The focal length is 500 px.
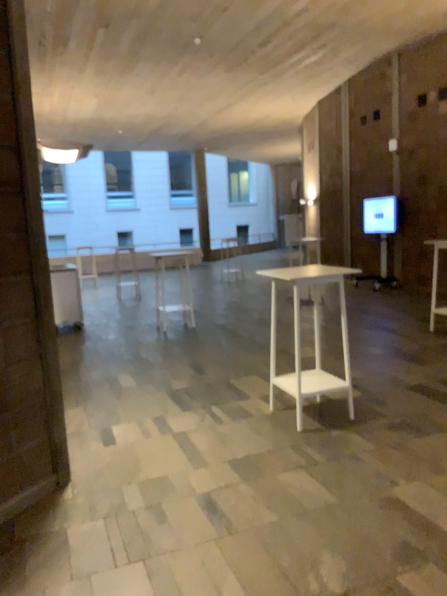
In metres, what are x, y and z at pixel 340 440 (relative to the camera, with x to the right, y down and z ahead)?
(0.84, 1.06, 3.57)

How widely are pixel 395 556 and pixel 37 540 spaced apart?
1.79 m

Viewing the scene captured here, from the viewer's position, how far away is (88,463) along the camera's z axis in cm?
343

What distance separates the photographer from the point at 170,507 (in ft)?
9.29

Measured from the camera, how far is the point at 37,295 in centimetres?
296

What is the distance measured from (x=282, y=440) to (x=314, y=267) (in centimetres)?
135

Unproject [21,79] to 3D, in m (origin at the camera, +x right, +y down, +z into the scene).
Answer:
(-1.16, -1.22, 2.88)

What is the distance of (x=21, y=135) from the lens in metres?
2.88

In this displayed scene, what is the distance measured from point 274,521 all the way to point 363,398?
1.95m

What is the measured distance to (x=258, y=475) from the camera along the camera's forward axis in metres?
3.14

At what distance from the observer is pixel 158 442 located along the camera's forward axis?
3691 mm

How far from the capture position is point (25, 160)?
2885mm

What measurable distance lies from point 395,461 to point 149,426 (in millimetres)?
1869

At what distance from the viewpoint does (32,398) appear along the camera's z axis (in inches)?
119

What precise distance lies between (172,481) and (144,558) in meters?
0.72

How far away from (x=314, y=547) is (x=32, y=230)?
226cm

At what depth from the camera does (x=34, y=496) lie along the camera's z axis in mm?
2973

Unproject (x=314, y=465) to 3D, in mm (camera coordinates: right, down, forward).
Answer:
(589, 1118, 3217)
